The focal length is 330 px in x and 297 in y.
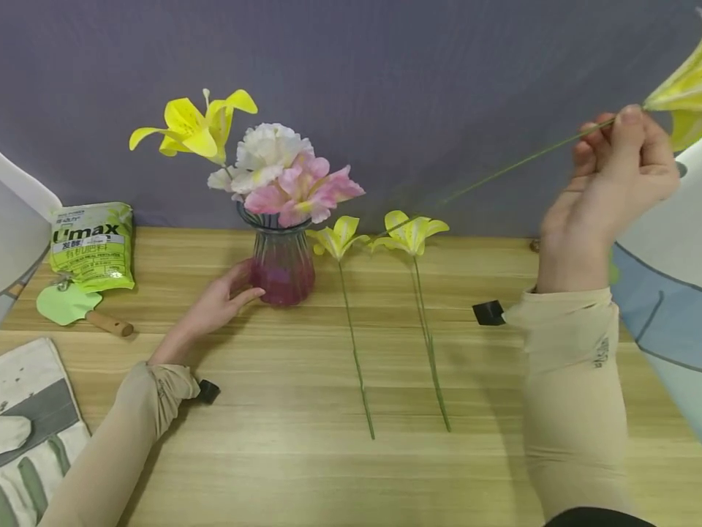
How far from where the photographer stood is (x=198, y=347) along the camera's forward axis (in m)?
0.473

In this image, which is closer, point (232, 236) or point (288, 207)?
point (288, 207)

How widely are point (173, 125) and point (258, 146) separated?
0.090 meters

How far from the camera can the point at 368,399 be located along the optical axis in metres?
0.469

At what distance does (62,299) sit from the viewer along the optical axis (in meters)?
0.476

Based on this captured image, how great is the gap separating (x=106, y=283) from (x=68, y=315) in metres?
0.073

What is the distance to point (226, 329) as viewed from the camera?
50.0 centimetres

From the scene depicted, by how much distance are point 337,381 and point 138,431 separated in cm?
25.4

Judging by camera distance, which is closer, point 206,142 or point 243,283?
point 206,142

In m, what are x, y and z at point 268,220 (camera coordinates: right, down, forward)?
(-0.098, -0.057, 0.385)

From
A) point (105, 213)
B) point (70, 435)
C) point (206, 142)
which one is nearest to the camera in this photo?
point (206, 142)

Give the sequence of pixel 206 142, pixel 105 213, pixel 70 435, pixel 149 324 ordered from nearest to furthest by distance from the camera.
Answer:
pixel 206 142
pixel 70 435
pixel 149 324
pixel 105 213

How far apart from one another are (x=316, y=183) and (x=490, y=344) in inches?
15.29

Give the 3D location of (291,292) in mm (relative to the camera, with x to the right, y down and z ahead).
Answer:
(-92, 50, 501)

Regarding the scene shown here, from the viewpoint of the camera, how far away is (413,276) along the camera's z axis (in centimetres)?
61.2

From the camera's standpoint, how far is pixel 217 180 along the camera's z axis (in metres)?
0.382

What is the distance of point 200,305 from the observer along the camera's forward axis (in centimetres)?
42.6

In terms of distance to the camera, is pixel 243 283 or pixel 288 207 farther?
pixel 243 283

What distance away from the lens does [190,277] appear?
542 mm

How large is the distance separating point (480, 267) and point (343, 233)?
257 mm

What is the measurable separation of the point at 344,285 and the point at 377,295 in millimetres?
59

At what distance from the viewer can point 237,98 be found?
0.288m

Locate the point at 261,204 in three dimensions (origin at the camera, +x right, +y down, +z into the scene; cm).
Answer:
(-9.4, -6.9, 33.8)
